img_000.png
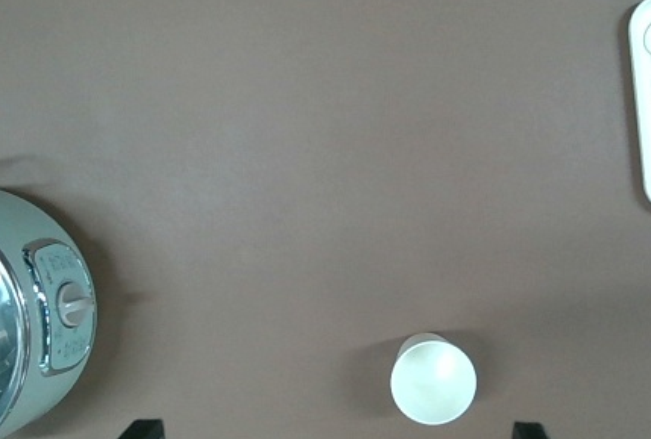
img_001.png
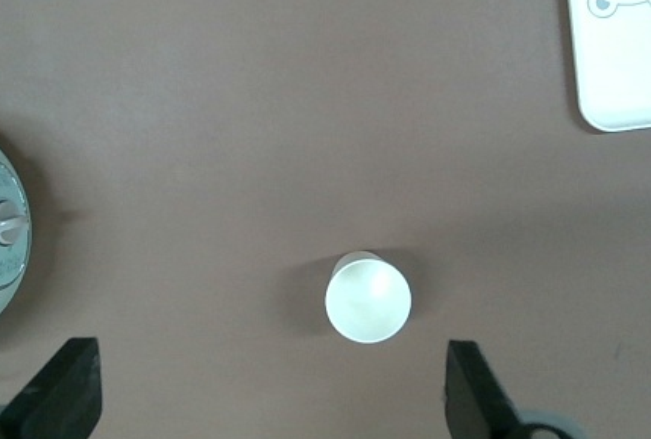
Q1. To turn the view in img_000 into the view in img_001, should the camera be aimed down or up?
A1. down

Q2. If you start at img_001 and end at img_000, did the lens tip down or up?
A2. up

